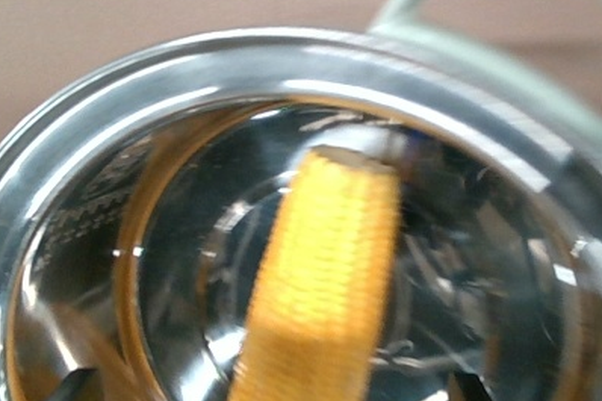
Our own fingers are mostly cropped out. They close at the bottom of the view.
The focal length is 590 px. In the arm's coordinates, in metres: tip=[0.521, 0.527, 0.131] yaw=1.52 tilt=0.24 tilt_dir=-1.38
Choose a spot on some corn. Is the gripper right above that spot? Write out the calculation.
Corn: pixel (316, 307)
Spot straight below the gripper: (296, 358)
Offset right in the picture: about 0.006 m
Offset up in the picture: about 0.016 m
Picture right, in the arm's axes = (cos(yaw), sin(yaw)) = (cos(1.52), sin(1.52)) = (0.051, 0.999)
Picture up, in the arm's axes = (-sin(yaw), cos(yaw)) = (-0.999, 0.051)
Move = offset right * picture right + offset up * picture up = 0.006 * (0.051, 0.999) + 0.016 * (-0.999, 0.051) = (-0.016, 0.007) m
New position = tip + move = (0.521, 0.527) + (-0.016, 0.007) = (0.505, 0.534) m
Distance to move = sqrt((-0.016)^2 + 0.007^2) = 0.017 m
Lined up (within 0.02 m)? 0.017 < 0.02, so yes
